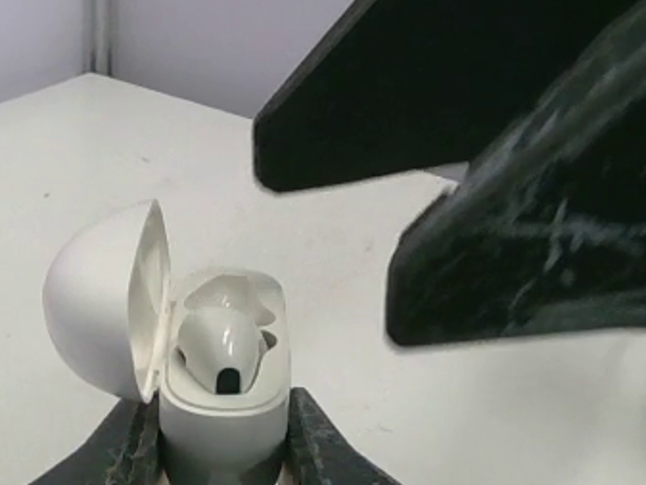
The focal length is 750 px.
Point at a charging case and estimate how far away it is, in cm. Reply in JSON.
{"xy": [115, 311], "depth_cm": 11.2}
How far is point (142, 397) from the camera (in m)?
0.12
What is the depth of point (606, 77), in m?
0.08
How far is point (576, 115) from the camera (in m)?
0.08
